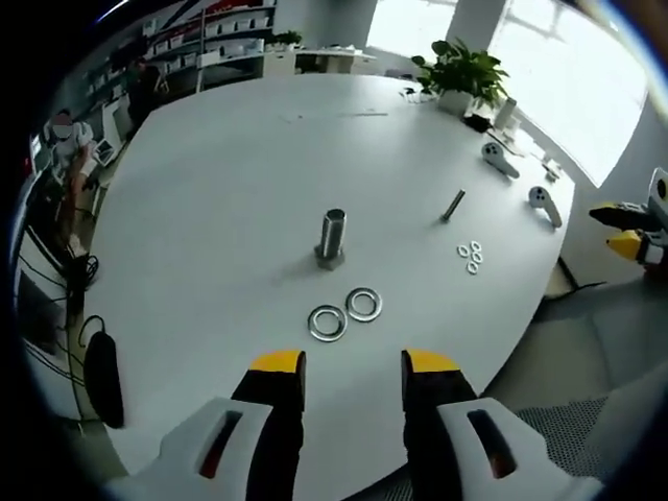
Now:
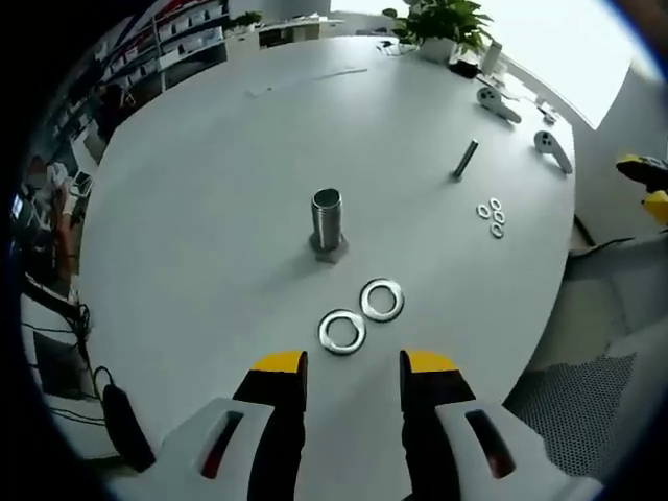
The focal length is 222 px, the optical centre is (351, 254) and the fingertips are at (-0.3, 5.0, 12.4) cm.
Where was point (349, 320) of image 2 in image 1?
[335, 315]
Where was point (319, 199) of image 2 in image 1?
[331, 215]
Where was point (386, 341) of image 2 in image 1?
[363, 337]
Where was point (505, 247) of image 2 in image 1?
[479, 284]
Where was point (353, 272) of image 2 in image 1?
[345, 280]
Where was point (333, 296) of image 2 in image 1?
[325, 296]
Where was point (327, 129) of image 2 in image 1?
[343, 163]
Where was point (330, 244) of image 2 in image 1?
[330, 253]
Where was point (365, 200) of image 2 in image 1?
[364, 226]
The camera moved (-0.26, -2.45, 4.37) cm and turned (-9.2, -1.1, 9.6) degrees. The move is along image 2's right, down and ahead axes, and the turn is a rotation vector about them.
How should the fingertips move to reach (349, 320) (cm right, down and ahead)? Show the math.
Same point in image 1: (335, 315)
Lens distortion: small
Corrected for the turn = (335, 315) rotated by (9.2, 1.1, -9.6) degrees = (347, 279)
Parallax in y = 279 - 320 = -41 px
Pixels from centre = 279 - 254 = 25 px
Depth = (focal length · move down - pixels from centre · move ahead) / parallax = (222 · (-2.45) - 25 · 4.37) / (-41) = (-543.9 - 109.25) / (-41) = -653.15 / (-41) = 15.9 cm
Right of the camera = (x - centre x) · depth / focal length = (349 - 351) · 15.9 / 222 = -0.1 cm
Down from the camera = (y - centre y) · depth / focal length = (320 - 254) · 15.9 / 222 = 4.7 cm
Offset = (right, down, depth) - fingertips = (-0.1, 4.7, 15.9) - (-0.3, 5.0, 12.4) = (0.2, -0.3, 3.5) cm
Would the fingertips close on that exact spot? no
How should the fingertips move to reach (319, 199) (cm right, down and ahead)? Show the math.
Same point in image 1: (331, 215)
Lens distortion: small
Corrected for the turn = (331, 215) rotated by (9.2, 1.1, -9.6) degrees = (325, 181)
Parallax in y = 181 - 199 = -18 px
Pixels from centre = 181 - 254 = -73 px
Depth = (focal length · move down - pixels from centre · move ahead) / parallax = (222 · (-2.45) - (-73) · 4.37) / (-18) = (-543.9 - (-319.01)) / (-18) = -224.89 / (-18) = 12.5 cm
Right of the camera = (x - centre x) · depth / focal length = (319 - 351) · 12.5 / 222 = -1.8 cm
Down from the camera = (y - centre y) · depth / focal length = (199 - 254) · 12.5 / 222 = -3.1 cm
Offset = (right, down, depth) - fingertips = (-1.8, -3.1, 12.5) - (-0.3, 5.0, 12.4) = (-1.5, -8.1, 0.1) cm
Would the fingertips close on that exact spot? no
